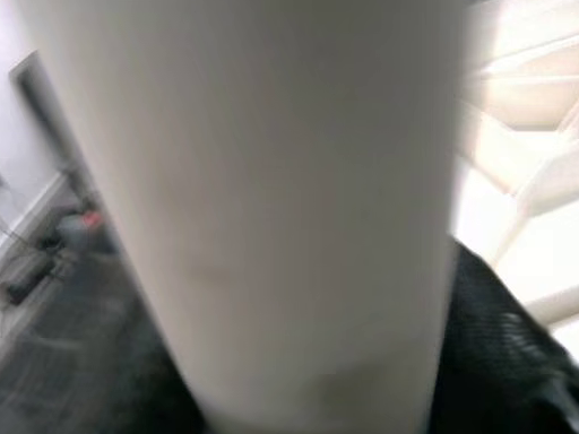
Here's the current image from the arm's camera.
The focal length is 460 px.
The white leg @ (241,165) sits 49mm from the camera.
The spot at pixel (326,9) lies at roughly 41mm from the camera.
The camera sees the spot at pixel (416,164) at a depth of 54mm.
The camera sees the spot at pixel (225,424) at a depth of 61mm.
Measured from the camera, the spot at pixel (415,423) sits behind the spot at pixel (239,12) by 24mm.
